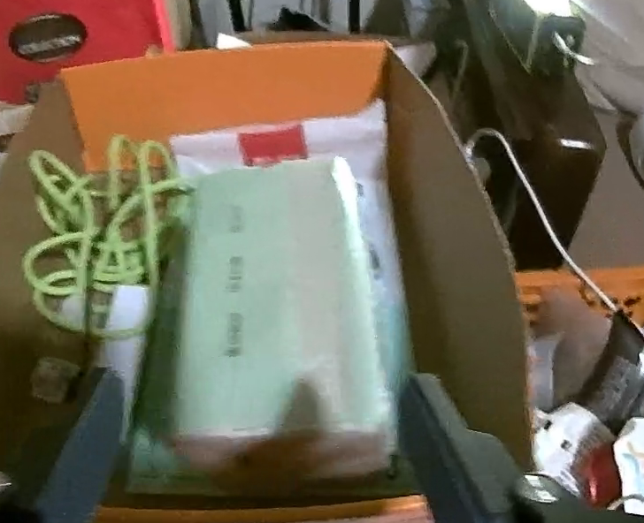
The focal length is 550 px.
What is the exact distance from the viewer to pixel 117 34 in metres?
0.648

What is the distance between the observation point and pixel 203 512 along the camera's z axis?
0.155 meters

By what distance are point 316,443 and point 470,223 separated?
14.0cm

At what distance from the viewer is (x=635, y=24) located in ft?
2.333

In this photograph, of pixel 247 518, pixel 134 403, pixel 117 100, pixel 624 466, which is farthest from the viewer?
pixel 117 100

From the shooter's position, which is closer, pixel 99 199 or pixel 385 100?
pixel 99 199

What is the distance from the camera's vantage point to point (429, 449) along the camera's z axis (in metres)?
0.097

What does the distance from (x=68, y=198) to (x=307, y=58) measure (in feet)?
0.598

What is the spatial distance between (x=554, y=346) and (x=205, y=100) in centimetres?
31.3

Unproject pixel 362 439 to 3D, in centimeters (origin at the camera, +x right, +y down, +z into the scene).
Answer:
(1.4, 5.9, 17.3)

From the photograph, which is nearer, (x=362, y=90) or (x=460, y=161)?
(x=460, y=161)

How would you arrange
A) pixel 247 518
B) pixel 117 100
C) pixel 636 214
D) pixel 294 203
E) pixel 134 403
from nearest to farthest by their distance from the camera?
1. pixel 247 518
2. pixel 294 203
3. pixel 134 403
4. pixel 117 100
5. pixel 636 214

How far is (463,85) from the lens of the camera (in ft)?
2.359

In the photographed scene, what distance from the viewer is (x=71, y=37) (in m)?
0.636

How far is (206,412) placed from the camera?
0.553 ft

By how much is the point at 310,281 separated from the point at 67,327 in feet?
0.545

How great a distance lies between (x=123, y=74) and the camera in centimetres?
34.4

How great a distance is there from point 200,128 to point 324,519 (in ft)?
0.986

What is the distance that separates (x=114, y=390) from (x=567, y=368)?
1.210ft

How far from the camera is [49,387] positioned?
27.1 cm

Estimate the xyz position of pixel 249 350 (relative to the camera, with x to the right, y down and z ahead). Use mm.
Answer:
(-24, 30, 182)

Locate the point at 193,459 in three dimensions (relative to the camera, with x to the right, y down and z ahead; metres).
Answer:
(-0.044, 0.071, 0.180)

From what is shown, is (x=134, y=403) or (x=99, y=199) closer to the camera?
(x=134, y=403)
